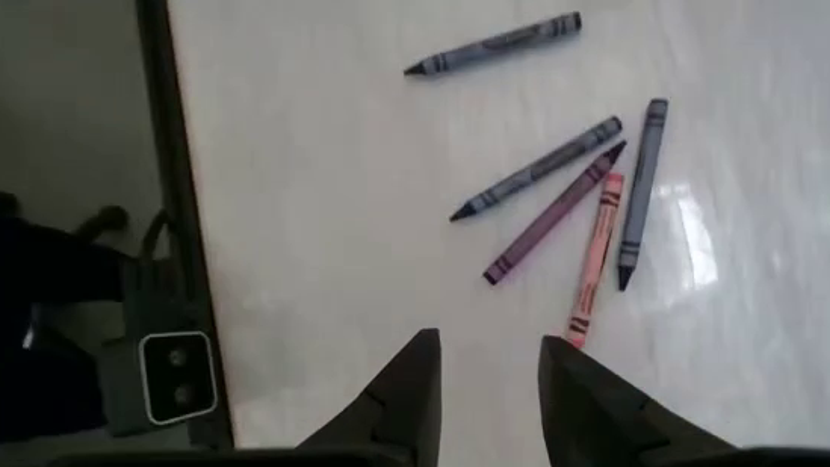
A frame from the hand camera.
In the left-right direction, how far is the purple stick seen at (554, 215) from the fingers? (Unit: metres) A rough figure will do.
0.04 metres to the right.

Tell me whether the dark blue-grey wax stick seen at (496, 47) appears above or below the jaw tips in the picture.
Above.

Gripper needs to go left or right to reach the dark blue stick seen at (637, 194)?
Right.

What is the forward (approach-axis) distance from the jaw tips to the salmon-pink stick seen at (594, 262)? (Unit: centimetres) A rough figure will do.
12 centimetres.

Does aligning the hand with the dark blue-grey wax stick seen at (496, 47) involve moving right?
Yes.

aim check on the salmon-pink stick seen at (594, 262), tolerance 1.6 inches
No.

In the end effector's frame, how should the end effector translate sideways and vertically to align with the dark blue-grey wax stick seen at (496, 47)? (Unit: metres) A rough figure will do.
0.02 metres to the right, 0.08 metres up.

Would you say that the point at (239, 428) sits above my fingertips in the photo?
No.

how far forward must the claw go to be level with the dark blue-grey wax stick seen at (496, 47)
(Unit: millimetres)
174 millimetres.

